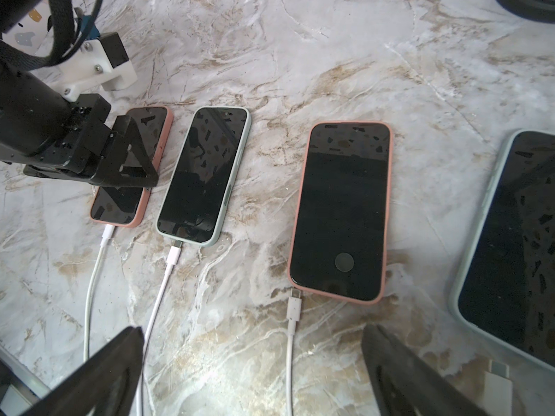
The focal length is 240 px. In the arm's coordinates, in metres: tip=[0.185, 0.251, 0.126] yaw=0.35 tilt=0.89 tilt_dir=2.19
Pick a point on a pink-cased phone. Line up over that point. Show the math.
Pink-cased phone: at (316, 291)
Going straight down, the gripper lands at: (298, 322)
Offset right in the picture ≈ 0.015 m
Offset up in the picture ≈ 0.022 m
Picture right, in the arm's axes = (cos(yaw), sin(yaw)) = (cos(0.35), sin(0.35)) = (0.939, 0.343)
Picture up, in the arm's axes = (-sin(yaw), cos(yaw)) = (-0.343, 0.939)
Move = offset right × picture right + offset up × picture up = 0.015 × (0.939, 0.343) + 0.022 × (-0.343, 0.939) = (0.007, 0.026) m
Target = tip + move = (0.185, 0.251) + (0.007, 0.026) = (0.192, 0.277) m
Length of the move = √(0.007² + 0.026²) = 0.027 m
Lined up before the move (within 0.02 m)? 0.027 ≥ 0.02, so no
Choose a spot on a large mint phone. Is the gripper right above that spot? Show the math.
Large mint phone: at (525, 294)
Going straight down, the gripper lands at: (298, 322)
Offset right in the picture ≈ 0.146 m
Offset up in the picture ≈ 0.019 m
Picture right, in the arm's axes = (cos(yaw), sin(yaw)) = (cos(0.35), sin(0.35)) = (0.939, 0.343)
Picture up, in the arm's axes = (-sin(yaw), cos(yaw)) = (-0.343, 0.939)
Move = offset right × picture right + offset up × picture up = 0.146 × (0.939, 0.343) + 0.019 × (-0.343, 0.939) = (0.131, 0.068) m
Target = tip + move = (0.185, 0.251) + (0.131, 0.068) = (0.316, 0.319) m
Length of the move = √(0.131² + 0.068²) = 0.148 m
Lined up (within 0.02 m)? 0.148 ≥ 0.02, so no
